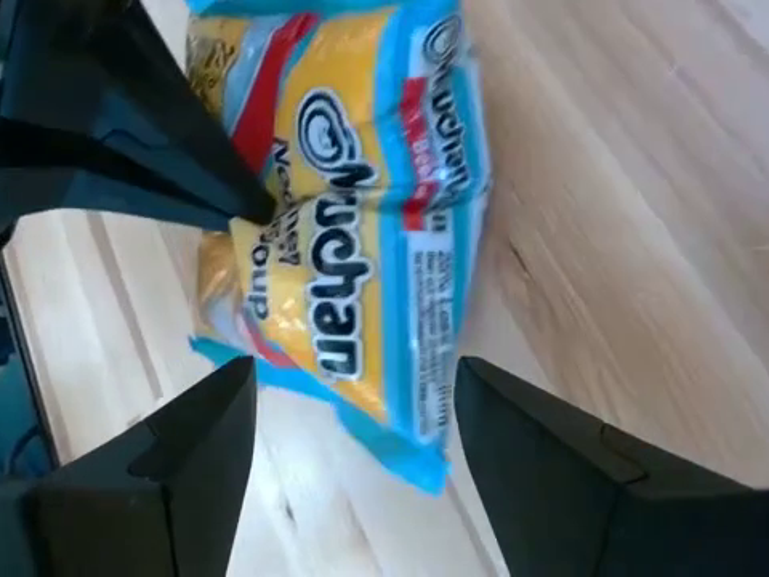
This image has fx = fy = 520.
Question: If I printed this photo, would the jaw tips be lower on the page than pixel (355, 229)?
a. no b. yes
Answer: b. yes

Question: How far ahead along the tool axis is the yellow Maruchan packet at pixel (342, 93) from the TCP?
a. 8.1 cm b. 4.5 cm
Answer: b. 4.5 cm

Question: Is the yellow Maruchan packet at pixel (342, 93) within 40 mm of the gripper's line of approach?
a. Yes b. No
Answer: b. No

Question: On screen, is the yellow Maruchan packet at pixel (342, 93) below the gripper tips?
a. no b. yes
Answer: a. no

